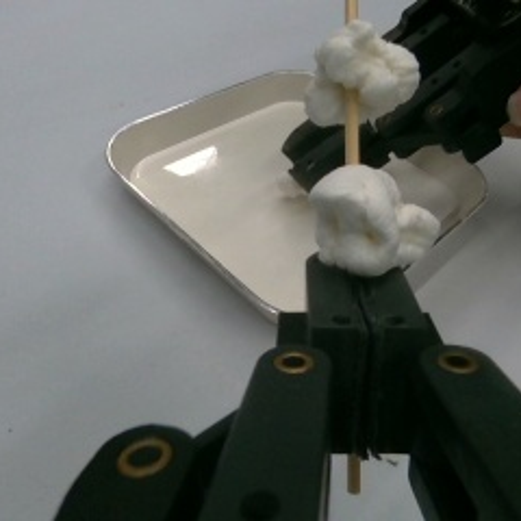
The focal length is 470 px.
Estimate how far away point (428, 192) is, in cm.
25.5
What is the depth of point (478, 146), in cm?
20.8
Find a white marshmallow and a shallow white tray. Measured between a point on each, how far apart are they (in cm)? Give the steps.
White marshmallow: at (378, 233), depth ~ 9.2 cm
Shallow white tray: at (196, 157), depth ~ 25.0 cm
Gap in the image plane ~ 8.6 cm
Depth gap = 25.0 - 9.2 = 15.8 cm
Total distance = sqrt(gap in the image plane**2 + depth gap**2) = sqrt(8.6**2 + 15.8**2) = 18.0 cm
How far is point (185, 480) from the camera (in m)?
0.055
